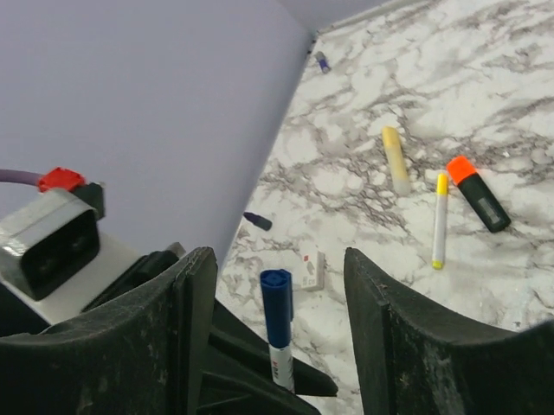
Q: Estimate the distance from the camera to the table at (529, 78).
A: 0.445 m from the camera.
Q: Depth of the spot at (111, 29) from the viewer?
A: Approximately 0.635 m.
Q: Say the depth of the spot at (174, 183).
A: About 0.723 m from the camera.
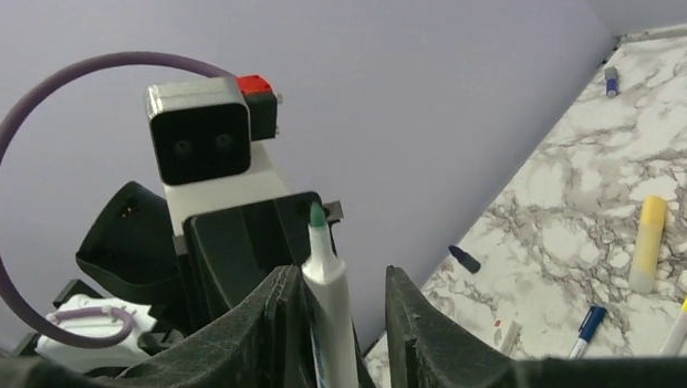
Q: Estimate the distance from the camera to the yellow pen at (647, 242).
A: 0.490 m from the camera.
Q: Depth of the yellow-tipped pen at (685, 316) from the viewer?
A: Approximately 0.417 m.
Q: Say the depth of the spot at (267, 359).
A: About 0.093 m from the camera.
